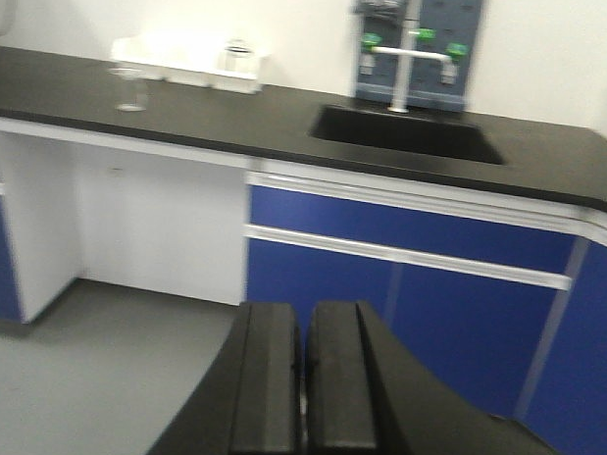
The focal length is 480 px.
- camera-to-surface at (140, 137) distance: 1.12m
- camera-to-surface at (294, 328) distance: 0.10m
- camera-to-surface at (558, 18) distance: 1.53m
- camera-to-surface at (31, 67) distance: 1.53m
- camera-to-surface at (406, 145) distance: 1.55m
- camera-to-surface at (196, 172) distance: 1.50m
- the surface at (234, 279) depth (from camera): 1.65m
